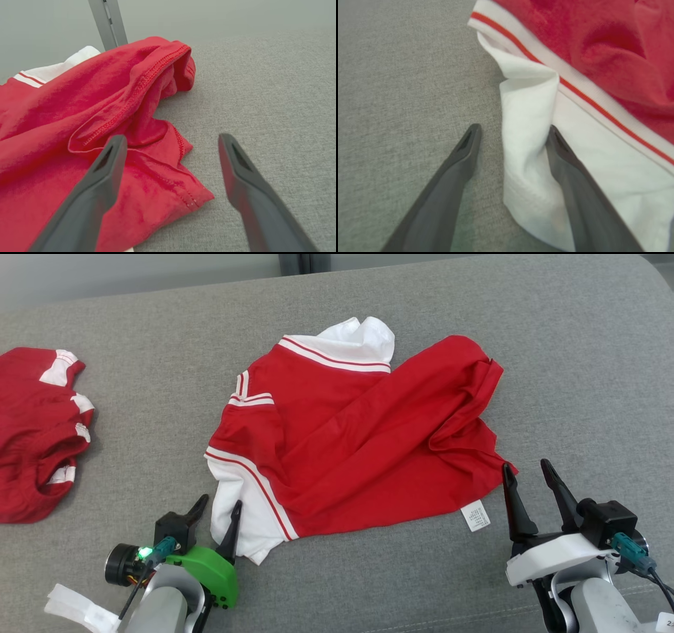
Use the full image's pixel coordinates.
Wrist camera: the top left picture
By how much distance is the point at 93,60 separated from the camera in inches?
8.53

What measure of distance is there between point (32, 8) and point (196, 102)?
645 mm

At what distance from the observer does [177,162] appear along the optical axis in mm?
182

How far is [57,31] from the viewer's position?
676 mm

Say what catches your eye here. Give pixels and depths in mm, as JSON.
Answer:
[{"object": "garment", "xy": [4, 151], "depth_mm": 179}]

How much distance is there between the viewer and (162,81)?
0.19m

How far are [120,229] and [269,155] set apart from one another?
4.86 inches

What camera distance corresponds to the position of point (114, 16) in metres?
0.65

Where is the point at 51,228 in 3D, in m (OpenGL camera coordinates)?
(-0.031, -0.028, -0.062)

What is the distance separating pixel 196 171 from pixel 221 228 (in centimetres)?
4.5

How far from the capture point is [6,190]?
0.594ft

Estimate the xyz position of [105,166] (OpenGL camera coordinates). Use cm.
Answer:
(-2.4, -1.5, -8.8)

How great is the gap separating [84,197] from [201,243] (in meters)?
0.10

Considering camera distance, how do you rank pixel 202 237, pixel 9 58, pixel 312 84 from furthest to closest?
pixel 9 58, pixel 312 84, pixel 202 237

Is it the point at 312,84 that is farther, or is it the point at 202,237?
the point at 312,84

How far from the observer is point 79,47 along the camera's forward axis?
2.316 ft

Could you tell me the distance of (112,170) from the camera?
8.6 cm

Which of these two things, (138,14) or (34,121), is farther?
(138,14)
